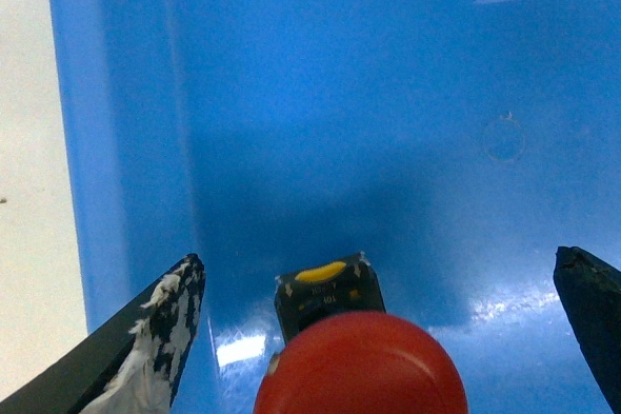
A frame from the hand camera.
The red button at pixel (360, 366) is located 3cm from the end effector's fingertips.
